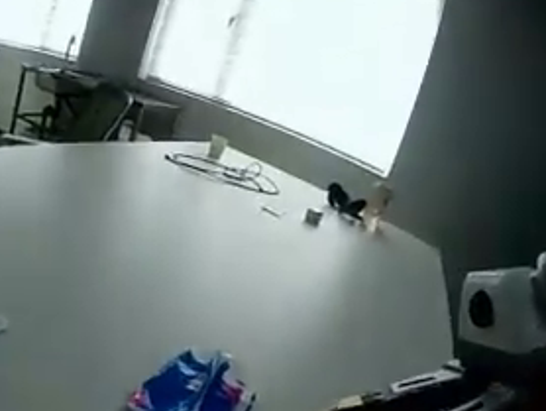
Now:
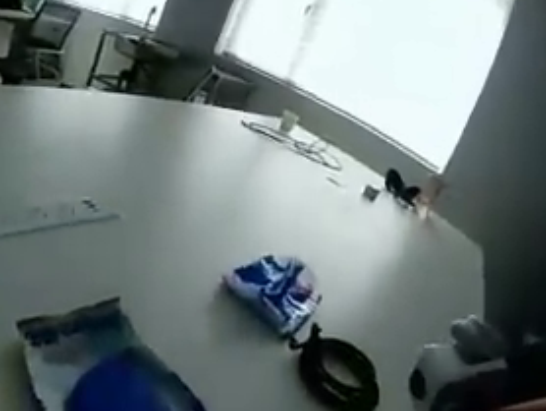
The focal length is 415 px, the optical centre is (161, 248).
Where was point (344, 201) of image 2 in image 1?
[284, 233]
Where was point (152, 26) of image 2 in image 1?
[72, 56]
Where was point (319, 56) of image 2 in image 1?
[246, 68]
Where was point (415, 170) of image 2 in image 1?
[359, 178]
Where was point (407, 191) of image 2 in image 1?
[352, 205]
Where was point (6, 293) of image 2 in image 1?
out of view
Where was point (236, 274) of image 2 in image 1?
[145, 391]
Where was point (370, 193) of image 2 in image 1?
[312, 218]
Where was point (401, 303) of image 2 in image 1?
[356, 364]
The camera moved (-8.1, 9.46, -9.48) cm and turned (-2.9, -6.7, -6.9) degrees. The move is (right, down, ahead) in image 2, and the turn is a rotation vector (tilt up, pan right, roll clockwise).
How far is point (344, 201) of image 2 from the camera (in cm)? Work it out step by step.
Match in image 1: (284, 233)
Lens distortion: too large to triangulate
Depth ≈ 105.9 cm
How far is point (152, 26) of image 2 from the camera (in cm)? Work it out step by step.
Match in image 1: (72, 56)
Lens distortion: too large to triangulate
Depth ≈ 309.6 cm
